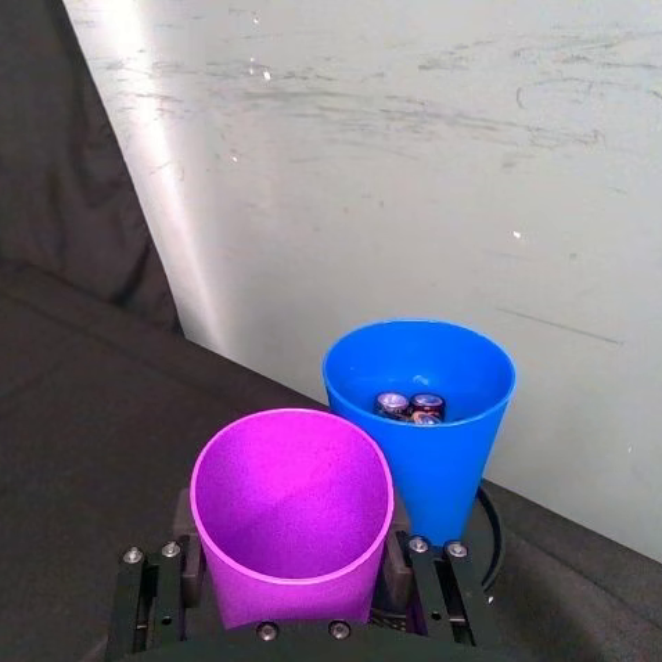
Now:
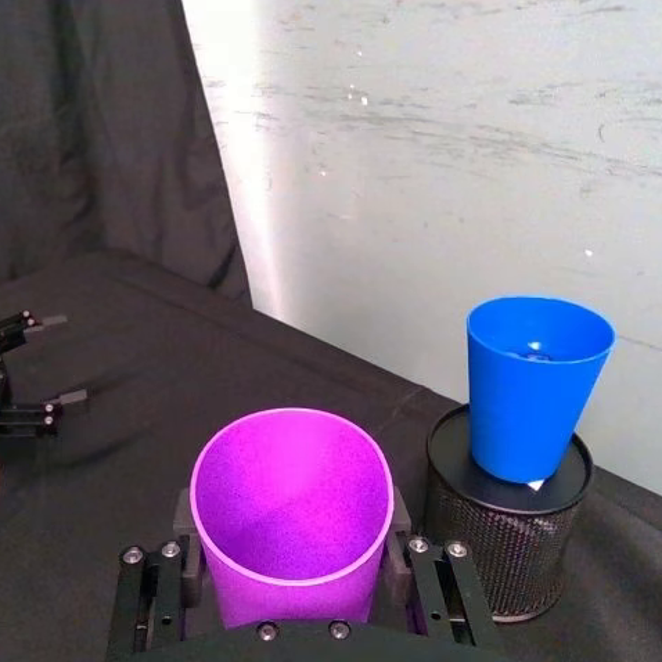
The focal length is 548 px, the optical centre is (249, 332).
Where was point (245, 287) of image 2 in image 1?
[166, 289]
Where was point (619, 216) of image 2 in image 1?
[546, 192]
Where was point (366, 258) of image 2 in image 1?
[289, 249]
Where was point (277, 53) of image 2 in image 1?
[172, 26]
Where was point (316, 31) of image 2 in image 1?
out of view
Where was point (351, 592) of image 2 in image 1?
on the gripper
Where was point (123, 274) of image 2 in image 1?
[13, 289]
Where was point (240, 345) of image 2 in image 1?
[130, 369]
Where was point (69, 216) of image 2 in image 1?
out of view
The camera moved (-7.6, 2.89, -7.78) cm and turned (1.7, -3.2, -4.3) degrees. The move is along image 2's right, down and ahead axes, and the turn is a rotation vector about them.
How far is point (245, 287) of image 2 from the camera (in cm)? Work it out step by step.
In image 1: (166, 289)
Lens distortion: small
With the camera's turn undone = (166, 289) rotated by (-1.7, 3.2, 4.3) degrees = (200, 301)
Parallax in x = 200 - 245 = -45 px
Pixels from centre = 200 - 249 = -49 px
Depth = (focal length · move right - pixels from centre · move ahead) / parallax = (548 · (-7.6) - (-49) · (-7.78)) / (-45) = (-4164.8 - 381.22) / (-45) = -4546.02 / (-45) = 101.0 cm
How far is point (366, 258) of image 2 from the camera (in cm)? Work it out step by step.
In image 1: (289, 249)
Lens distortion: small
With the camera's turn undone = (289, 249) rotated by (-1.7, 3.2, 4.3) degrees = (325, 269)
Parallax in x = 325 - 366 = -41 px
Pixels from centre = 325 - 249 = 76 px
Depth = (focal length · move right - pixels from centre · move ahead) / parallax = (548 · (-7.6) - 76 · (-7.78)) / (-41) = (-4164.8 - (-591.28)) / (-41) = -3573.52 / (-41) = 87.2 cm
